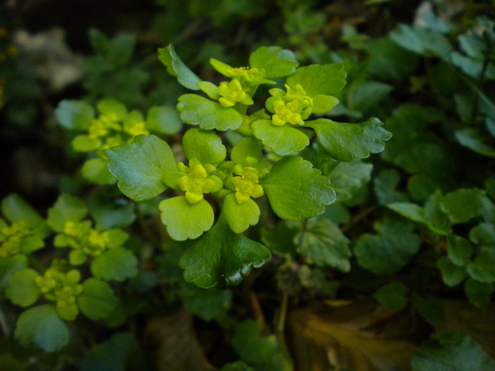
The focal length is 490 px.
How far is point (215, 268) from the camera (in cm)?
5.5
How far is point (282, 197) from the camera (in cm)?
5.5
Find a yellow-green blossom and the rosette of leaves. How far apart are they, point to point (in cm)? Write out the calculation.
Yellow-green blossom: pixel (197, 180), depth ~ 5.5 cm
Rosette of leaves: pixel (279, 104), depth ~ 5.6 cm
Difference in the image plane ~ 1.3 cm
Depth difference = 5.6 - 5.5 = 0.1 cm
Total distance = sqrt(difference in the image plane**2 + depth difference**2) = sqrt(1.3**2 + 0.1**2) = 1.3 cm
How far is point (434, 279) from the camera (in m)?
0.07
